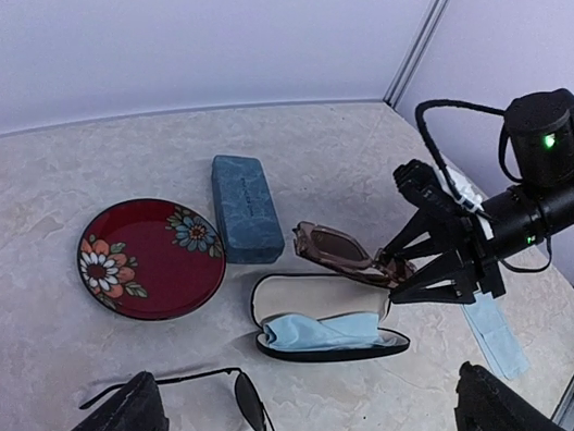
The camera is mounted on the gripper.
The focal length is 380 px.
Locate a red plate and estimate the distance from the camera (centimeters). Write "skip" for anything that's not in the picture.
(150, 257), 39.5 cm
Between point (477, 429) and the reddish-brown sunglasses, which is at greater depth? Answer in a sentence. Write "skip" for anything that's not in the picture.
Between point (477, 429) and the reddish-brown sunglasses, the greater distance from the camera belongs to the reddish-brown sunglasses.
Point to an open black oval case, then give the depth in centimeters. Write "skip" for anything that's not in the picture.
(283, 292), 40.4 cm
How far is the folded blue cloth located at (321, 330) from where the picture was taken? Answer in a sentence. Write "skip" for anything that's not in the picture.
In camera coordinates, the folded blue cloth located at (321, 330) has a depth of 37.7 cm.
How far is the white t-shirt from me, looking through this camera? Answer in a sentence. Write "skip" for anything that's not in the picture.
skip
